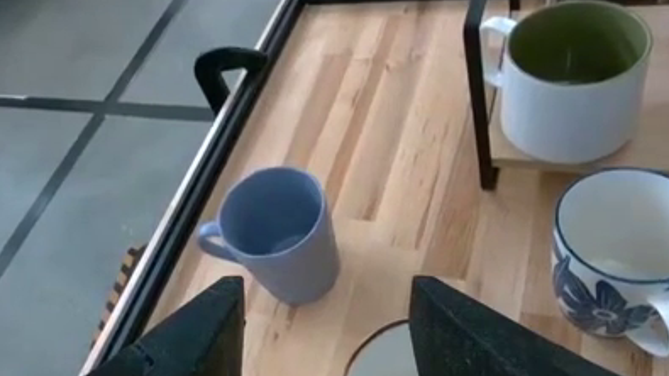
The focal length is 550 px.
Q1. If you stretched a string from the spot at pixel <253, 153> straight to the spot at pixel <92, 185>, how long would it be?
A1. ~61.0 in

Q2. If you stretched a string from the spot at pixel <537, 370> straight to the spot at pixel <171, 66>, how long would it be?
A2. ~94.2 in

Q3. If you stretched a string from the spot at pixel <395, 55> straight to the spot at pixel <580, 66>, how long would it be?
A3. ~9.7 in

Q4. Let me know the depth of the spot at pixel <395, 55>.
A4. ~26.0 in

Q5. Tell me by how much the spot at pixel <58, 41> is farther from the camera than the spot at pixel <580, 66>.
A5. ~86.4 in

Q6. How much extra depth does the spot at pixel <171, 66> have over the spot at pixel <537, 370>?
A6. ~87.4 in

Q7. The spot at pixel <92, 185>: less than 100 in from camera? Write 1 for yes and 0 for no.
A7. 1

